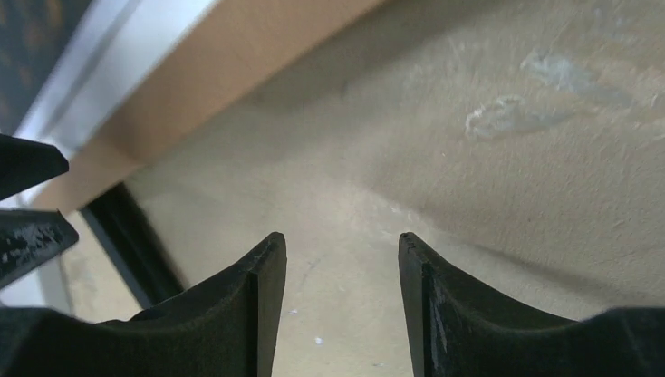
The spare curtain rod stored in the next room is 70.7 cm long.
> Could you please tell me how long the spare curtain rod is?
70.7 cm
> What's the camera depth reading for the spot near (255, 57)? Report lengths in metres. Tell me briefly.
It's about 0.131 m away.
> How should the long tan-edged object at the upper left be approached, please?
Slowly, avoiding bumping its edge.
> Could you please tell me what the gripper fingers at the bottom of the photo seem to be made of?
They seem to be made of a matte black plastic or rubber-like material.
> Which object, the spot near (130, 238) or the surface at (558, 281), has more distance to the camera? Tell me briefly.
The spot near (130, 238) is deeper.
> From the camera's point of view, is the surface at (531, 97) more than 0.08 m away? True or false?
True
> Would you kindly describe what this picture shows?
Two black gripper fingers point towards a worn, beige-grey surface with pale scuff marks, with a blurry tan and silvery edge and some dark parts towards the upper left.
> Which lies at the greater depth: the surface at (431, 291) or the surface at (133, 86)? Tell me briefly.
That's the surface at (133, 86).
